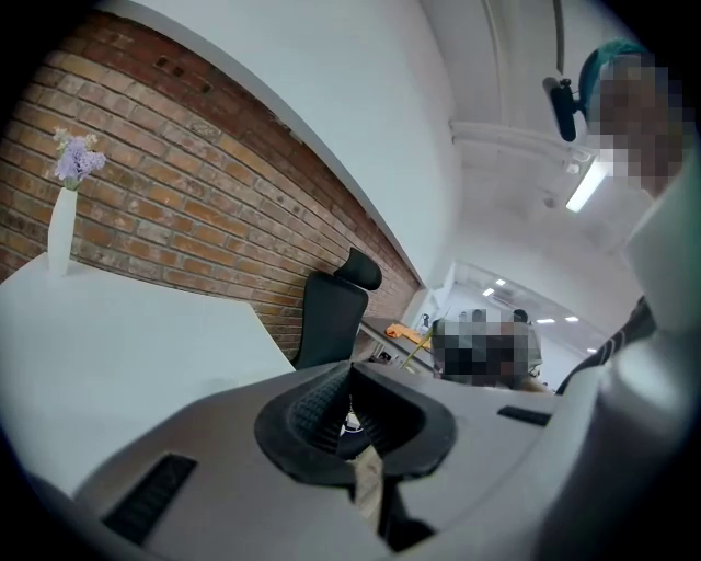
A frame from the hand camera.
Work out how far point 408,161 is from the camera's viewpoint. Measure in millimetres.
908 millimetres

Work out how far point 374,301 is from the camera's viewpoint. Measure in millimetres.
1673 millimetres

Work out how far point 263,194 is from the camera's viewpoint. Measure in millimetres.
550 millimetres

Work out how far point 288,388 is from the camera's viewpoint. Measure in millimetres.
70 millimetres

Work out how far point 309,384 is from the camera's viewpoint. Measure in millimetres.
76 millimetres

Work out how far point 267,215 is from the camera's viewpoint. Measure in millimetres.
598 millimetres

